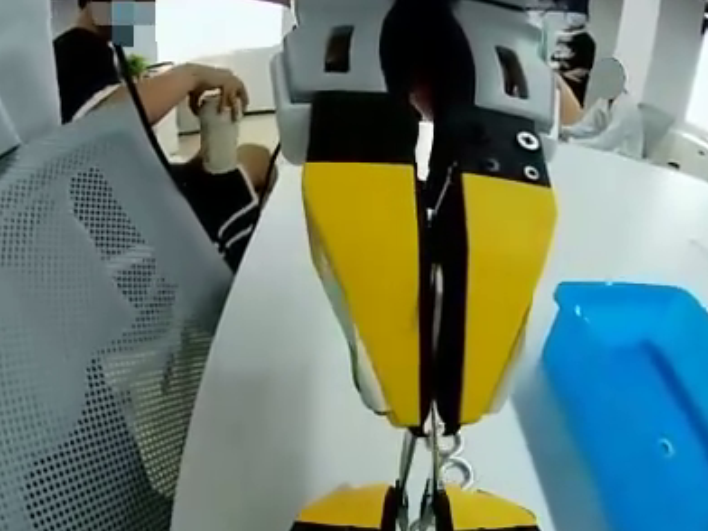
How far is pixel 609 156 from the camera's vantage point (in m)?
0.73

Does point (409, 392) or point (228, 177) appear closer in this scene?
point (409, 392)

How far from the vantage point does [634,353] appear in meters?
0.21

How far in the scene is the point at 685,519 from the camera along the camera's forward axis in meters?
0.10

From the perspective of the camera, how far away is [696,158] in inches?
84.60

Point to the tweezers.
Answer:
(421, 499)

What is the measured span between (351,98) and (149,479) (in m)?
0.22

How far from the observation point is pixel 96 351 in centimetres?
19.1

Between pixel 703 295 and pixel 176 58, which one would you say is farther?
pixel 176 58

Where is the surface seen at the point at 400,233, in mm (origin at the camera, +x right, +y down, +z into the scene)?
(9, -6, 75)

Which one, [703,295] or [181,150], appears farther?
[181,150]

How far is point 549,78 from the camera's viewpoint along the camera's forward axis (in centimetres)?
9.1

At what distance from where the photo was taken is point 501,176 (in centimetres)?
8.0

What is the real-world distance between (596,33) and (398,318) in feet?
16.84

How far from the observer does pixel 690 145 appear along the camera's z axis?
2.24 metres

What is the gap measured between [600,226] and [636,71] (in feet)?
13.99

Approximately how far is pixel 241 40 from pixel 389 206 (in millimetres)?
4917

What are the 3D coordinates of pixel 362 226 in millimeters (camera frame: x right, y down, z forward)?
(1, -8, 75)
